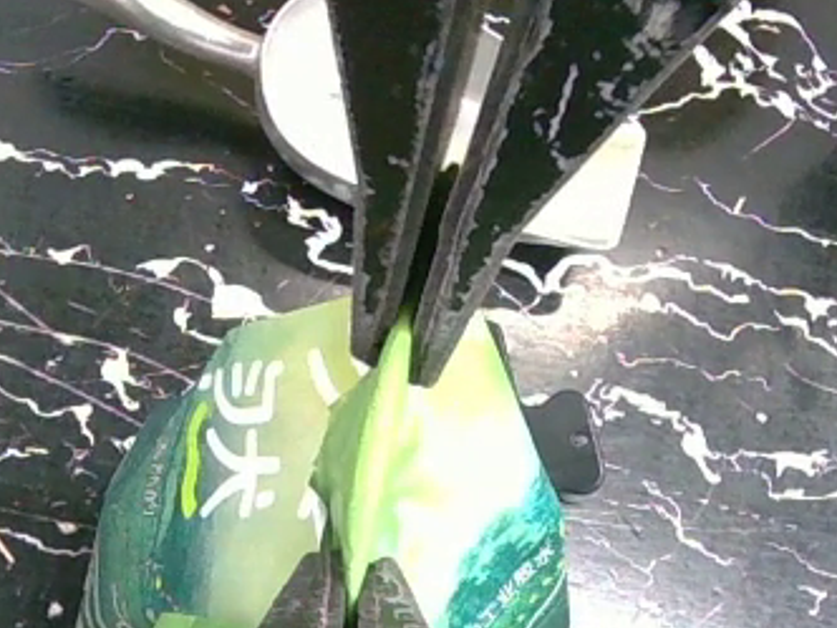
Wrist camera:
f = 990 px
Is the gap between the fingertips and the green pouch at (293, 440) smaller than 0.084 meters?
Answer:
Yes.
